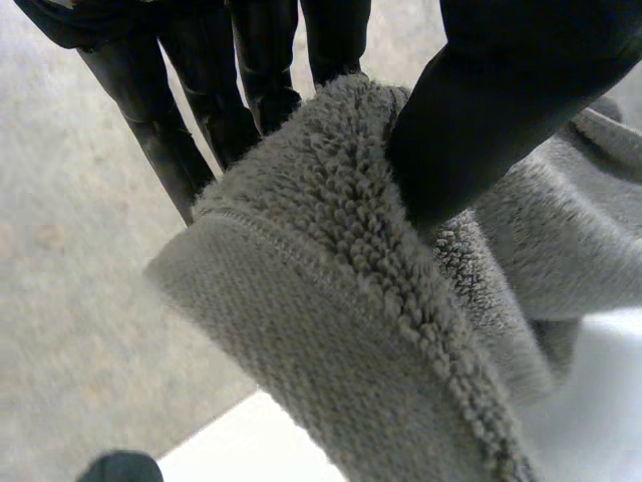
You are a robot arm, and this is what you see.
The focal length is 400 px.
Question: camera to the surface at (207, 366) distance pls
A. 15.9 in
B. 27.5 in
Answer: B

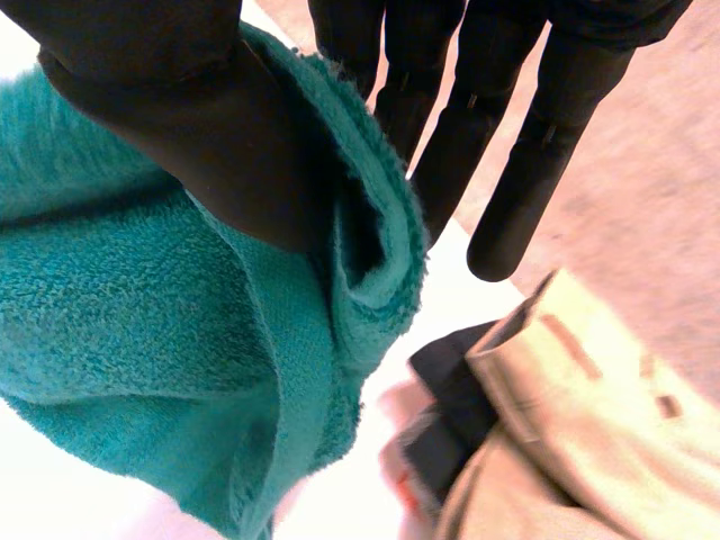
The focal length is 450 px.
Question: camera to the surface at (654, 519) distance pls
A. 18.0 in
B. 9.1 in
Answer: B

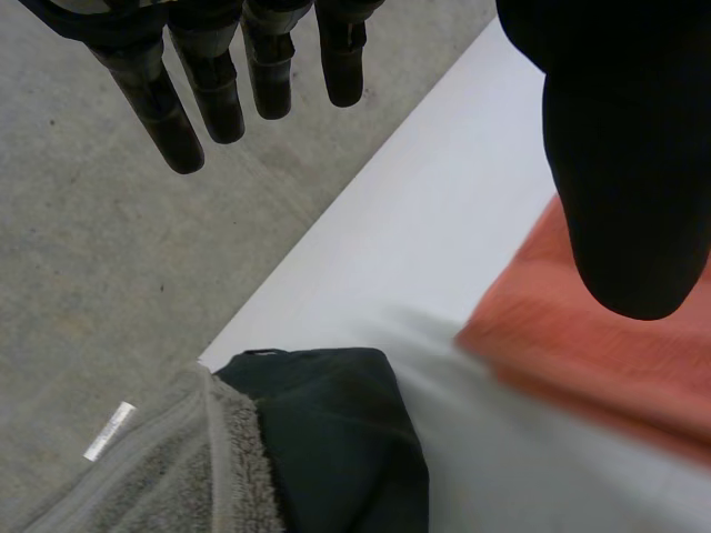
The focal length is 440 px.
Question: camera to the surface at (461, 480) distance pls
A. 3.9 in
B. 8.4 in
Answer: B

